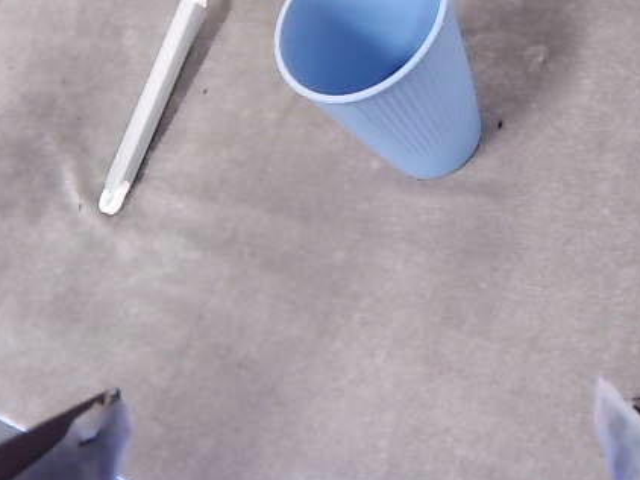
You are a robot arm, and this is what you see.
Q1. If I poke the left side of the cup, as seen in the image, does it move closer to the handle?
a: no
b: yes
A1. a

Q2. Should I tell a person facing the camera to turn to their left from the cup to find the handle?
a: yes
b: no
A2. b

